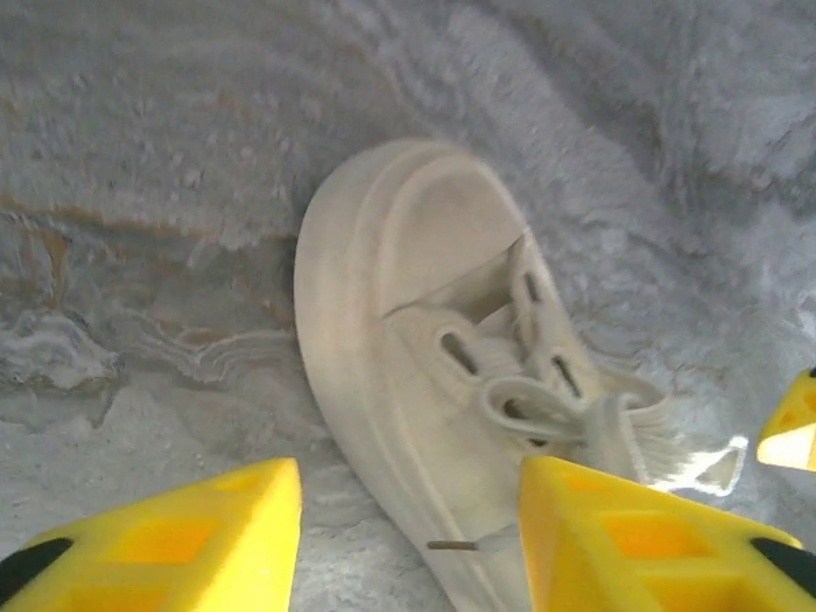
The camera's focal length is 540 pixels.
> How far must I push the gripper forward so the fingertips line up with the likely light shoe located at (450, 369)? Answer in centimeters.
8.0 cm.
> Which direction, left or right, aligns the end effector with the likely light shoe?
Right.
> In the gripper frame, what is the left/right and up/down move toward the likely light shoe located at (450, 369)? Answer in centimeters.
Right: 1.4 cm, down: 3.1 cm.
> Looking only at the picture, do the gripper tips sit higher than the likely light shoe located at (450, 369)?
No.
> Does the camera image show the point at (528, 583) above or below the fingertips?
Below.
